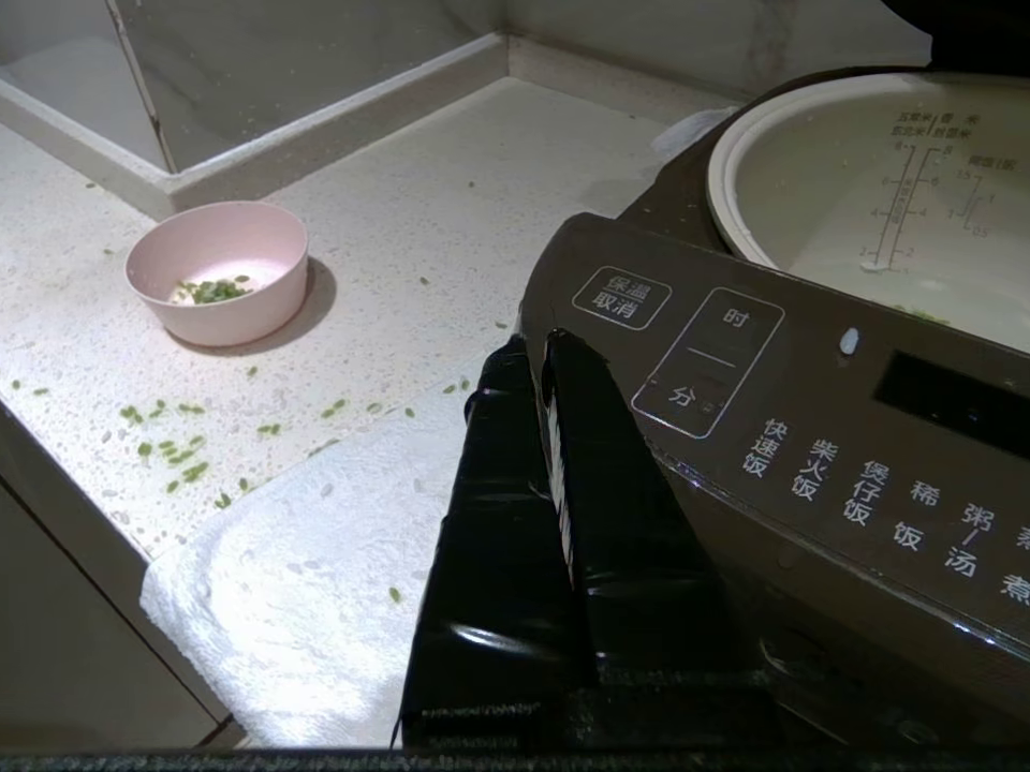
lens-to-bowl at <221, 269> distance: 50.4 centimetres
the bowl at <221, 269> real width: 11.9 centimetres
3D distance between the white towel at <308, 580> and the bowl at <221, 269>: 27.3 centimetres
